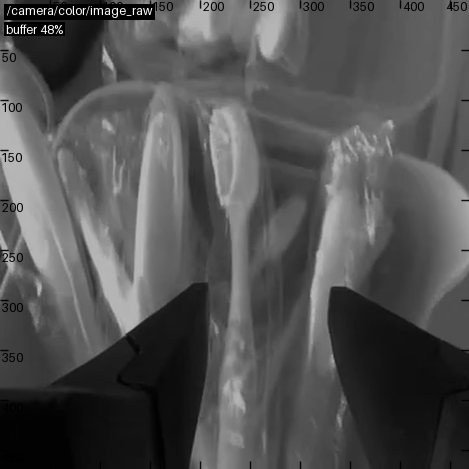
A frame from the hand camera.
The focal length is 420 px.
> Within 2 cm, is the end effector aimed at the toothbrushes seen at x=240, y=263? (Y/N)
Y
